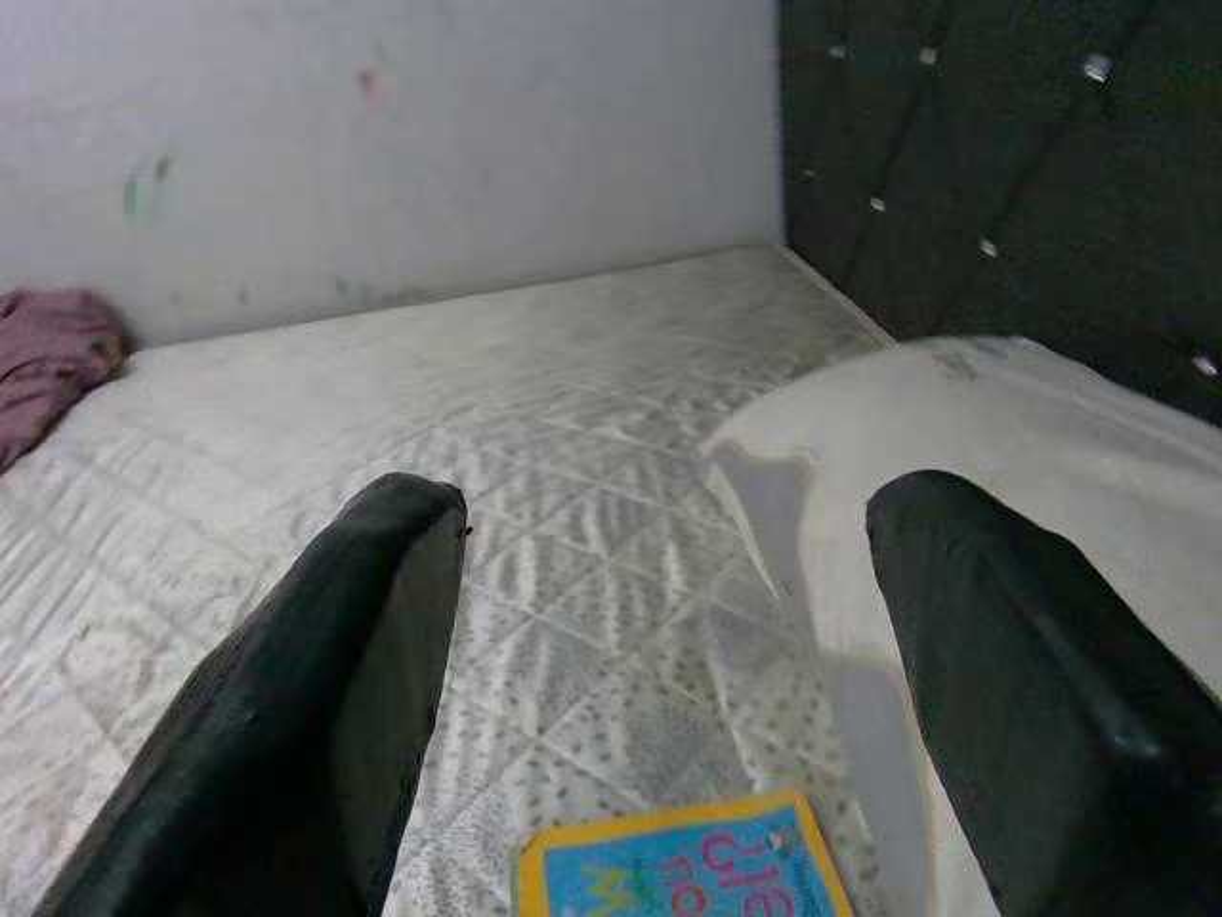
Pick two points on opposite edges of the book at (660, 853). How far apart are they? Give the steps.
Actual size ≈ 19.2 cm
Edge pixels: (520, 853), (829, 853)
Size in pixels = 829 - 520 = 309 px
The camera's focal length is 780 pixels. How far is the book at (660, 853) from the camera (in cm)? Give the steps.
Depth = focal length * actual size / size in pixels = 780 * 19.2 / 309 = 48.5 cm
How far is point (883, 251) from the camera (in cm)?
102.0
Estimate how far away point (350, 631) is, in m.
0.07
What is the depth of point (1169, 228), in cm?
55.7
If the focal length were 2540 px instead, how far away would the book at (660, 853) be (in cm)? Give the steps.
Depth = focal length * actual size / size in pixels = 2540 * 19.2 / 309 = 157.8 cm
